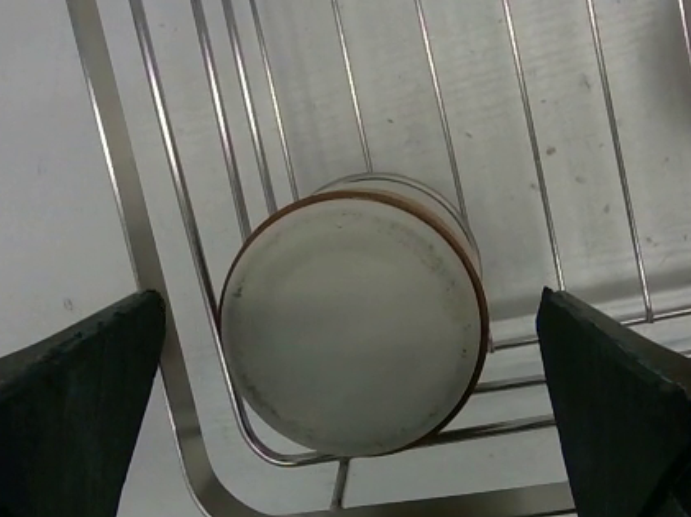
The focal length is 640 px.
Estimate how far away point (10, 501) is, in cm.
8.8
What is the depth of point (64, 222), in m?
0.277
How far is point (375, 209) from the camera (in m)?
0.151
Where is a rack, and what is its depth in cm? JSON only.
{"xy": [107, 112], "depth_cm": 16.3}
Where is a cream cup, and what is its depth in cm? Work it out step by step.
Location: (352, 315)
Edge pixels: (221, 338), (485, 297)
Size in the image = √((485 - 221)² + (338 - 297)²) = 267 px
True size ≈ 6.5 cm
Depth = focal length · true size / size in the image = 640 · 6.5 / 267 = 15.6 cm
